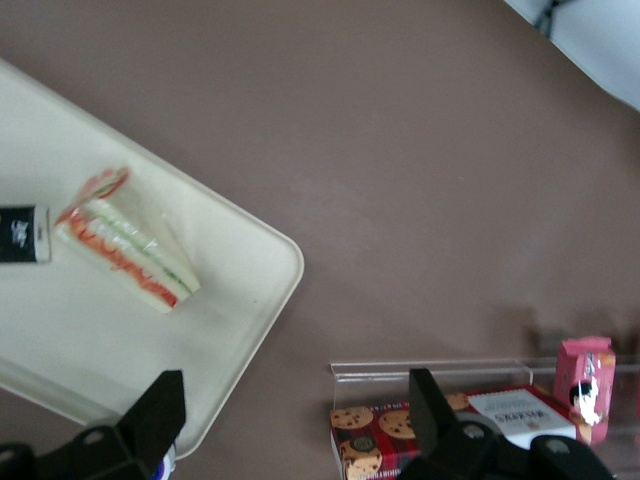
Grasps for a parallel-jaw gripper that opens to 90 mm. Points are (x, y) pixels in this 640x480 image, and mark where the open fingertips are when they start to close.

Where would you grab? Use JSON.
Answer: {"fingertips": [[55, 255], [155, 206]]}

